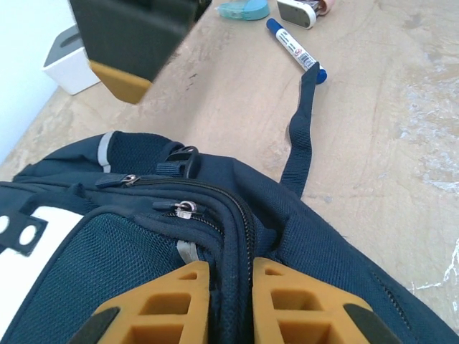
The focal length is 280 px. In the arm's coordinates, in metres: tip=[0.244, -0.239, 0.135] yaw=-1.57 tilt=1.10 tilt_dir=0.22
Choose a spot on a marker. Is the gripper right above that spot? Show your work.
Marker: pixel (306, 61)
Where the gripper would land: (229, 272)
Offset right in the picture ≈ 0.043 m
Offset up in the picture ≈ 0.238 m
Picture right, in the arm's axes = (cos(yaw), sin(yaw)) = (cos(-1.57), sin(-1.57)) = (0.001, -1.000)
Picture up, in the arm's axes = (-sin(yaw), cos(yaw)) = (1.000, 0.001)
Move = offset right * picture right + offset up * picture up = 0.043 * (0.001, -1.000) + 0.238 * (1.000, 0.001) = (0.238, -0.043) m
New position = tip + move = (0.244, -0.239) + (0.238, -0.043) = (0.482, -0.282) m
Distance to move = sqrt(0.238^2 + (-0.043)^2) = 0.242 m
Lined up (within 0.02 m)? 0.242 >= 0.02, so no
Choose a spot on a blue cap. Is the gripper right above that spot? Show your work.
Blue cap: pixel (273, 25)
Where the gripper would land: (229, 272)
Offset right in the picture ≈ 0.017 m
Offset up in the picture ≈ 0.323 m
Picture right, in the arm's axes = (cos(yaw), sin(yaw)) = (cos(-1.57), sin(-1.57)) = (0.001, -1.000)
Picture up, in the arm's axes = (-sin(yaw), cos(yaw)) = (1.000, 0.001)
Move = offset right * picture right + offset up * picture up = 0.017 * (0.001, -1.000) + 0.323 * (1.000, 0.001) = (0.323, -0.017) m
New position = tip + move = (0.244, -0.239) + (0.323, -0.017) = (0.567, -0.256) m
Distance to move = sqrt(0.323^2 + (-0.017)^2) = 0.323 m
Lined up (within 0.02 m)? 0.323 >= 0.02, so no
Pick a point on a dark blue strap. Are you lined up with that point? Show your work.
Dark blue strap: pixel (295, 172)
Where the gripper would land: (229, 272)
Offset right in the picture ≈ 0.013 m
Offset up in the picture ≈ 0.108 m
Picture right, in the arm's axes = (cos(yaw), sin(yaw)) = (cos(-1.57), sin(-1.57)) = (0.001, -1.000)
Picture up, in the arm's axes = (-sin(yaw), cos(yaw)) = (1.000, 0.001)
Move = offset right * picture right + offset up * picture up = 0.013 * (0.001, -1.000) + 0.108 * (1.000, 0.001) = (0.108, -0.013) m
New position = tip + move = (0.244, -0.239) + (0.108, -0.013) = (0.352, -0.252) m
Distance to move = sqrt(0.108^2 + (-0.013)^2) = 0.109 m
Lined up (within 0.02 m)? 0.109 >= 0.02, so no
